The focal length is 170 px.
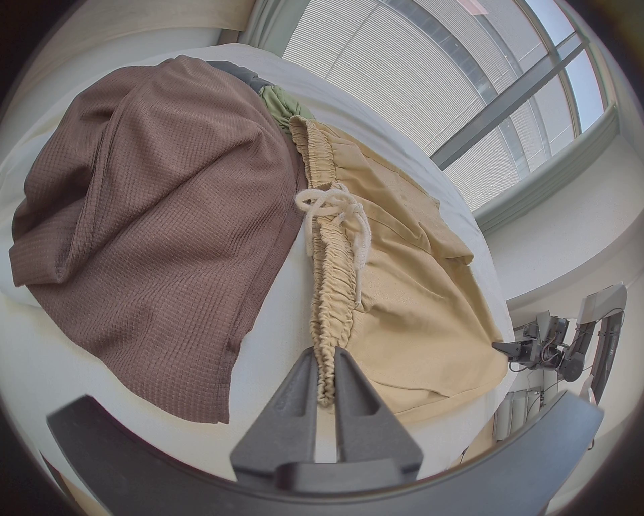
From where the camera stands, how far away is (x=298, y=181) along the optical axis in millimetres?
185

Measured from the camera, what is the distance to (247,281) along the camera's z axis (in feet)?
0.353

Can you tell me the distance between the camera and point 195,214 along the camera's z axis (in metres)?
0.099

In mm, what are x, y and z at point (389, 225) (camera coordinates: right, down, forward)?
(81, -38, 197)

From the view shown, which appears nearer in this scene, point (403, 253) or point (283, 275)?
point (283, 275)

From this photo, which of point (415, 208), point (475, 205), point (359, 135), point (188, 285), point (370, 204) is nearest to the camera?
point (188, 285)

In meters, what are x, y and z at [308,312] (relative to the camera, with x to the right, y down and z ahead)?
(-0.011, 0.044, 0.139)

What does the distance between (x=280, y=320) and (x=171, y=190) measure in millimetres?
121

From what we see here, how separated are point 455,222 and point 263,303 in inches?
27.92

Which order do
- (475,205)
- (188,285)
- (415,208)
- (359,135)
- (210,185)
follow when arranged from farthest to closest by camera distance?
1. (475,205)
2. (359,135)
3. (415,208)
4. (210,185)
5. (188,285)

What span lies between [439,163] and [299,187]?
4.946ft

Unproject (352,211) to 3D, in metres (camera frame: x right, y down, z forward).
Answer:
(0.027, -0.041, 0.148)

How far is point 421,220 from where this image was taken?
0.927 feet

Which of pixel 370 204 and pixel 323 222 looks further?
pixel 370 204

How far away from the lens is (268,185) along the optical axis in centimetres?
14.6

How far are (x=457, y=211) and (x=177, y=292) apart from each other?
93.7cm

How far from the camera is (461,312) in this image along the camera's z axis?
0.758 ft

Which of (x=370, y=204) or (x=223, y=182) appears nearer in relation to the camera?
(x=223, y=182)

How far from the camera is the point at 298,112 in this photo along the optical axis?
0.218m

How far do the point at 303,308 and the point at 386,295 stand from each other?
0.080m

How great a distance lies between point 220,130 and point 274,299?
143mm

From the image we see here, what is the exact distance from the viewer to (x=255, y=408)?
0.289 ft

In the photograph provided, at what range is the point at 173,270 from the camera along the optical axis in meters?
0.083
